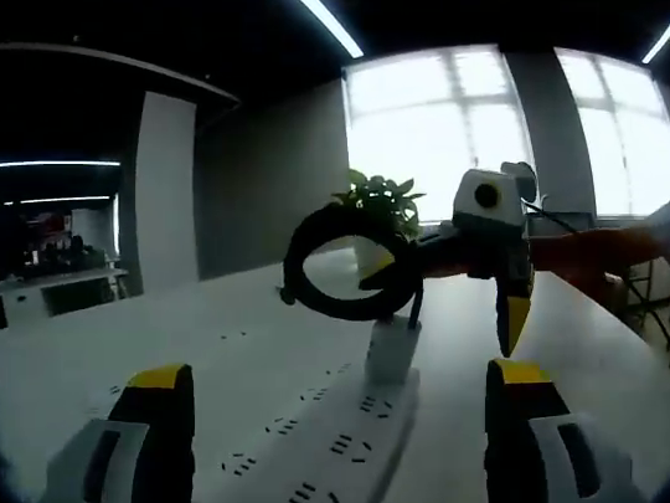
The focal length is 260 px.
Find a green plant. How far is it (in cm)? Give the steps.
Location: (386, 199)
Endpoints: (350, 178), (417, 211)
Size in pixels = sqrt((417 - 350)^2 + (211 - 178)^2) = 75 px
Actual size: about 27.5 cm
Distance = focal length * actual size / size in pixels = 260 * 27.5 / 75 = 95.3 cm
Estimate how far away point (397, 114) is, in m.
2.184
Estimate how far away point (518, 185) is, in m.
0.211
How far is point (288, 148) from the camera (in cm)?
271.2
